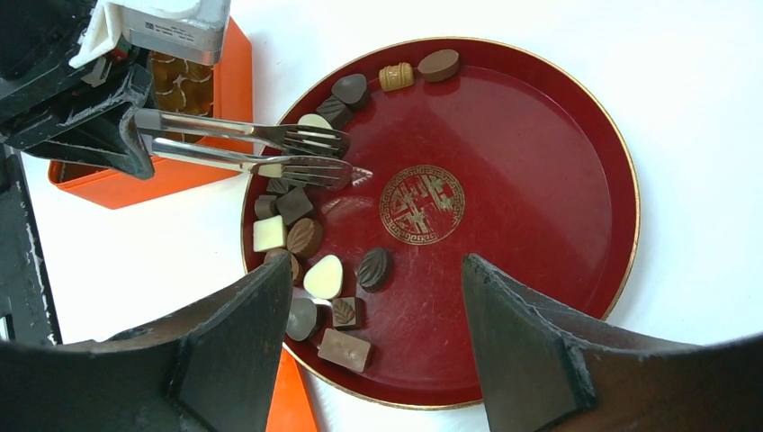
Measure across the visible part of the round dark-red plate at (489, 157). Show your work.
Actual span ≈ 29.1 cm
Opposite edges: (459, 38), (463, 403)
Span in the image = √((463 − 459)² + (403 − 38)²) = 365 px
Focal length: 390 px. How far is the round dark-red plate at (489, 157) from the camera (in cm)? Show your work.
Depth = focal length × actual span ÷ span in the image = 390 × 29.1 ÷ 365 = 31.1 cm
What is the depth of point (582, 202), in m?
0.287
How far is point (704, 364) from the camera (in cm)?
4.2
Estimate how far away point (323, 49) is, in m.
0.412
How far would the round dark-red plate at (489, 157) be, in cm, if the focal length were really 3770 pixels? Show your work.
Depth = focal length × actual span ÷ span in the image = 3770 × 29.1 ÷ 365 = 300.6 cm
